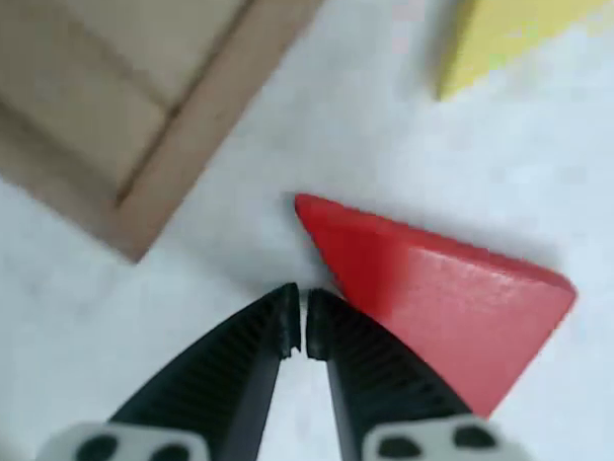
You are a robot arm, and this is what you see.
How far is it from the red triangle at (443, 293) over to the surface at (194, 26)?
~0.084 metres

How far is the red triangle at (443, 293) from where the picture was taken?
~0.113 metres

Estimate how far from the lens the surface at (194, 26) is.
~0.097 metres

What is the depth value of the surface at (396, 289)?
~0.115 metres

Need the farther of the surface at (161, 51) and the surface at (31, 418) from the camera.
the surface at (31, 418)

Which one's nearer, the surface at (477, 32) or the surface at (244, 272)?
the surface at (477, 32)

I need the actual distance from the surface at (161, 51) to the surface at (477, 32), not the on-screen one.
~0.065 metres

What's the depth of the surface at (58, 215) in this frame?
~0.113 metres

